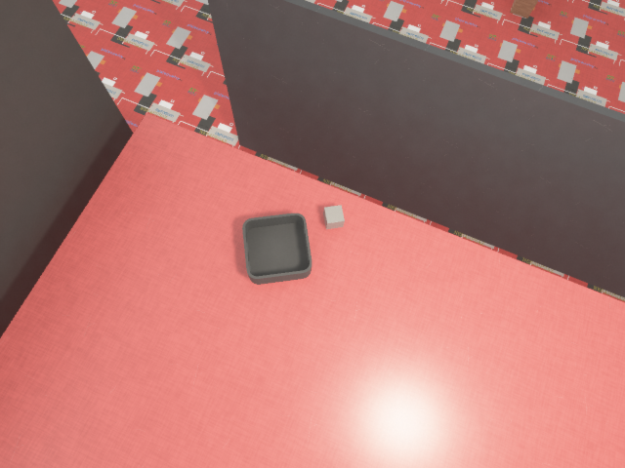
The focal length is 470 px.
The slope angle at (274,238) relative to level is 0 degrees.
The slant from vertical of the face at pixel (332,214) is 90 degrees.
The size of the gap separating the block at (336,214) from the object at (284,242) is 42 mm.
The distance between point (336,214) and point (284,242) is 120 mm.
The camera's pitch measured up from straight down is 20 degrees.
